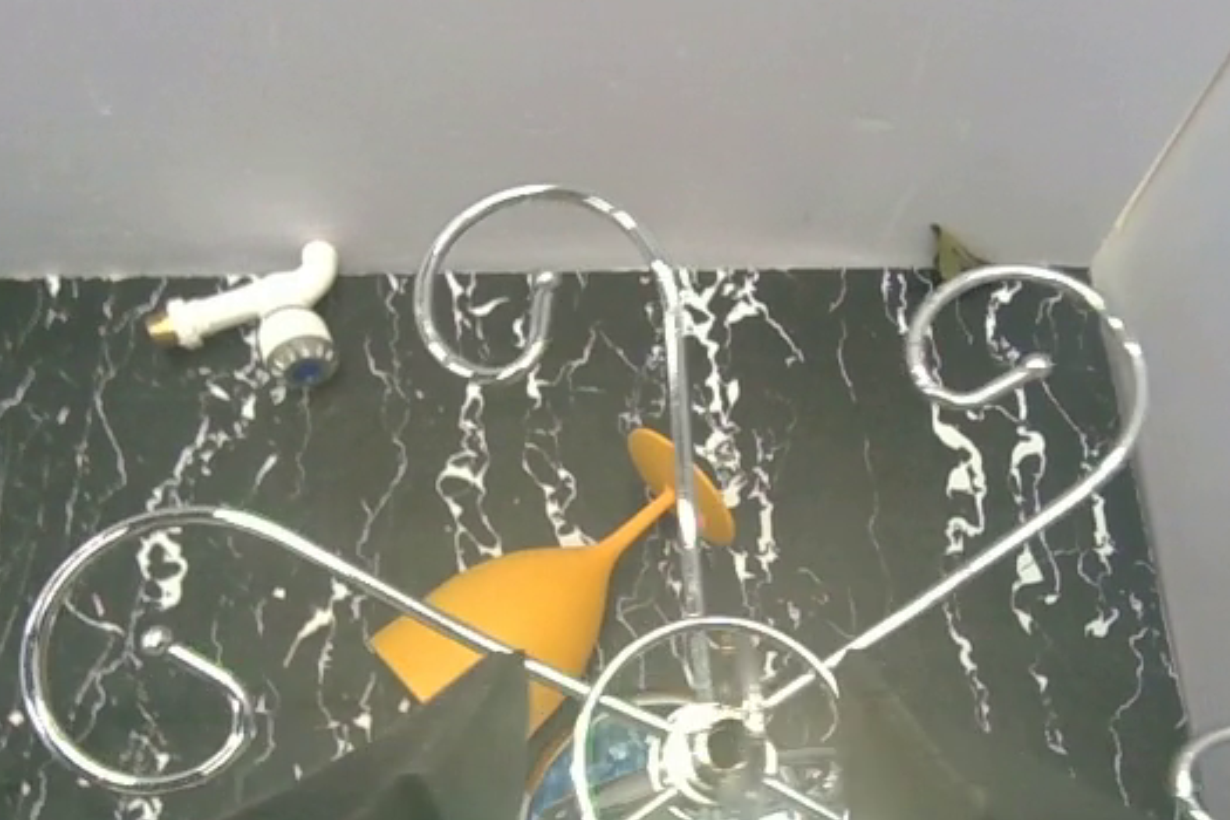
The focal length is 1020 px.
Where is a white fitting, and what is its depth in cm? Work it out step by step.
Location: (249, 303)
Opposite edges: (157, 339), (336, 263)
Size in the image = √((336 - 157)² + (339 - 263)²) = 194 px
Real size ≈ 10.5 cm
Distance from the camera = focal length × real size / size in the image = 1020 × 10.5 / 194 = 55.2 cm
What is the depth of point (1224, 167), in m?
0.50
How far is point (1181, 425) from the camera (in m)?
0.54
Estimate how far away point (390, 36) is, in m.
0.46
